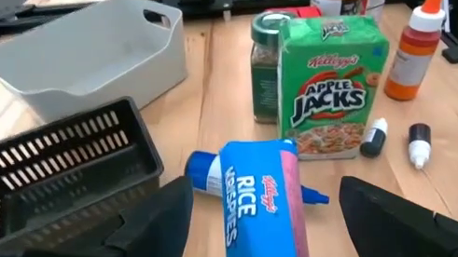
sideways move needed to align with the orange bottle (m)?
0.162 m to the right
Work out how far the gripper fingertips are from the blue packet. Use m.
0.004 m
